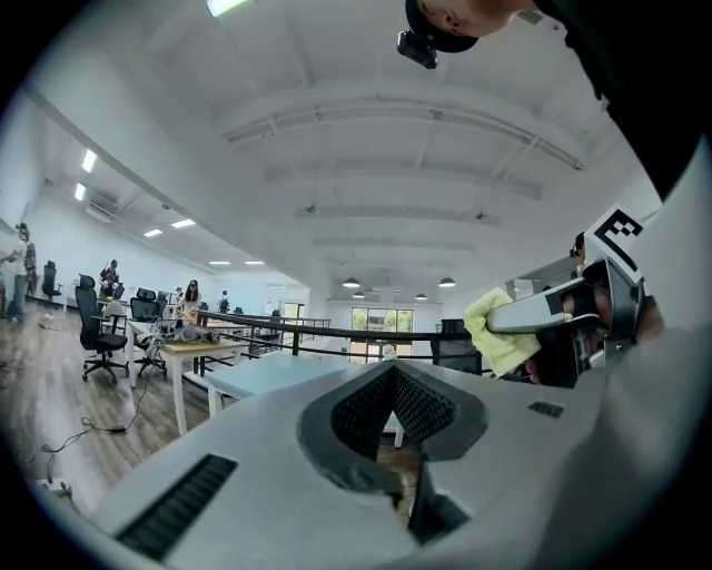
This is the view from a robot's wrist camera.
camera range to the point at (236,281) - 20 feet
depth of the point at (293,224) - 14 feet
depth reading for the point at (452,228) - 14 feet
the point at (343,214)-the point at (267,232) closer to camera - the point at (267,232)
